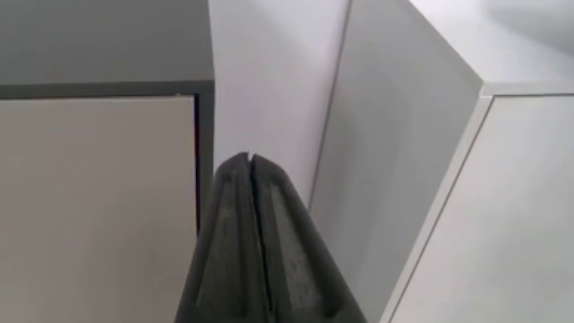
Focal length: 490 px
The surface at [568, 227] vs the surface at [362, 95], which is nearer the lens?
=> The surface at [568, 227]
Judging from the image, how far is the surface at [135, 5] from the surface at [154, 151]? [centimeters]
=> 16.1 cm
From this vantage point, how far off is the surface at [316, 15]? [centimeters]
=> 59.2 cm
The surface at [80, 165] and the surface at [135, 5]: which of them is farther from the lens?
=> The surface at [135, 5]
Could you estimate how far the surface at [459, 153] is from the camera? [centimeters]
=> 37.9 cm
